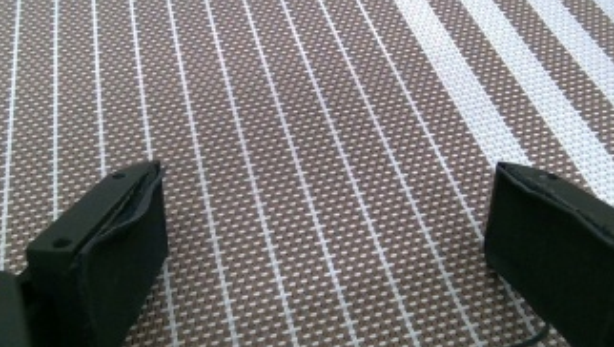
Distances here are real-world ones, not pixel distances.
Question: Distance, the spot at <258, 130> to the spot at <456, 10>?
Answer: 8.3 centimeters

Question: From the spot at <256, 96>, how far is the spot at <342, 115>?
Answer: 2.6 centimeters

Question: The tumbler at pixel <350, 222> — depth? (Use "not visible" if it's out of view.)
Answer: not visible

